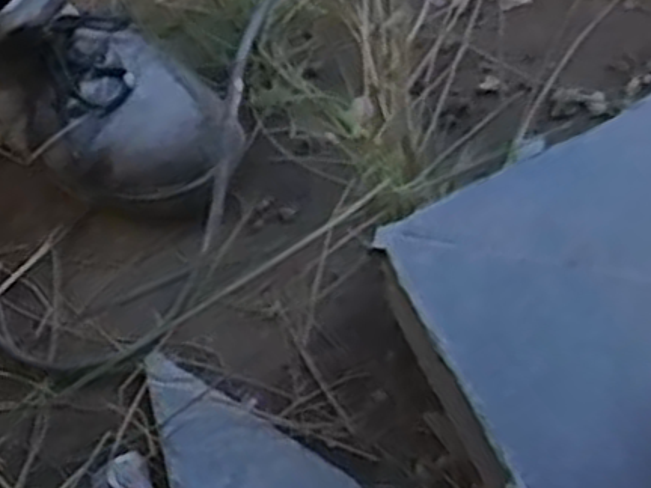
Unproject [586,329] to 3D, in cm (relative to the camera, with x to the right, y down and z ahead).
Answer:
(12.2, 4.0, 48.1)

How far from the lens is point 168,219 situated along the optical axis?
2.152ft

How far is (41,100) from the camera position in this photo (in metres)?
0.621

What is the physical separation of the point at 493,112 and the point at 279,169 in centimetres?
14.3

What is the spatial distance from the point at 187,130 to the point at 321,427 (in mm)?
197

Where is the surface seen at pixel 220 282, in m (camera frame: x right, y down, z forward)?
(-0.063, 0.023, 0.624)

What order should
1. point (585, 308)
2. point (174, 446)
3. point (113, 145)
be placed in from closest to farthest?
point (585, 308), point (174, 446), point (113, 145)

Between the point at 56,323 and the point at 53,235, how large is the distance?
0.058m

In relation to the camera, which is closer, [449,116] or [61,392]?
[61,392]

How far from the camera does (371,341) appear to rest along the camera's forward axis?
597mm

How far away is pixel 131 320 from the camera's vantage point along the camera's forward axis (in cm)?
62.8

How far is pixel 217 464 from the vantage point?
1.830ft

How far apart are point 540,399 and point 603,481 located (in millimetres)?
45

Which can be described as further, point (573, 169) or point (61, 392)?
point (61, 392)

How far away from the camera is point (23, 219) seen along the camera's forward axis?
0.682 meters

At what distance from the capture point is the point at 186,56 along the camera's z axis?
0.664 m

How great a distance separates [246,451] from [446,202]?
0.177 metres

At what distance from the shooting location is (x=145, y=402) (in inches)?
23.11

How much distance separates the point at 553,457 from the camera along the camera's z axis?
457 mm

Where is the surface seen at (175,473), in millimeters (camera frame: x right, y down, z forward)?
(-80, 123, 553)

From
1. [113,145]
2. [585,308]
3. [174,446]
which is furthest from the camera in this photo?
[113,145]

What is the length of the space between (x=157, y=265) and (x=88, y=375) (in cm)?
7.9

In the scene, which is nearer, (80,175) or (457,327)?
(457,327)
